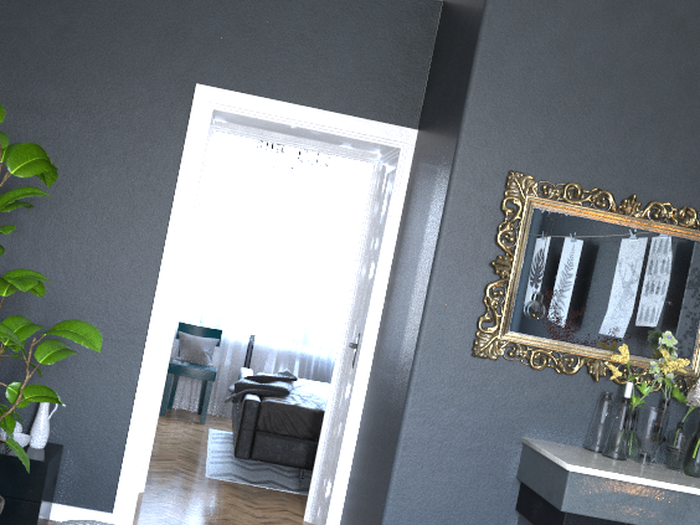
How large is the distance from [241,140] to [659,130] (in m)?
5.93

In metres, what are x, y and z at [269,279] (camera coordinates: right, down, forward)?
(-0.74, 0.16, 10.10)

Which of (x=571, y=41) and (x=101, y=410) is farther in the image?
(x=101, y=410)

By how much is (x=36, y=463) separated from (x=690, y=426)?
2.86 meters

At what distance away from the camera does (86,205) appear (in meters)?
5.45

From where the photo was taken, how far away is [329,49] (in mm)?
5587

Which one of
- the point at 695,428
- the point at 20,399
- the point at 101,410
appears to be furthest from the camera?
the point at 101,410

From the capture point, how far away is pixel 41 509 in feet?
16.3

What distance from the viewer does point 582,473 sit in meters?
3.95

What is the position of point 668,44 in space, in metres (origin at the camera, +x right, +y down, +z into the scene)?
(1.30, -0.90, 4.61)

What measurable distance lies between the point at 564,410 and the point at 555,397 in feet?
0.21

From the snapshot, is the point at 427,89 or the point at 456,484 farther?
the point at 427,89

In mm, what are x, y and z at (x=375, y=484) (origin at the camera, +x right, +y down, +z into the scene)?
(110, 972, 4792)

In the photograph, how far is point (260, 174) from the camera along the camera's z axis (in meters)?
10.1

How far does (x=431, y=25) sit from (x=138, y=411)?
2.45 metres

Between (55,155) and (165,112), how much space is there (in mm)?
589

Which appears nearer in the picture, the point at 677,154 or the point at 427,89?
the point at 677,154

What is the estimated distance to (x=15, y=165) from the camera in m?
4.30

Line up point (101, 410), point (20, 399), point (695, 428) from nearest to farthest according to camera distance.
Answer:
point (20, 399)
point (695, 428)
point (101, 410)

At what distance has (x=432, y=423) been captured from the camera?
4.51 meters

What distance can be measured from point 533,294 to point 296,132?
7.25 ft

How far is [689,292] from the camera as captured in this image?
460 cm

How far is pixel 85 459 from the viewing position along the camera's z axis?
5.46 metres
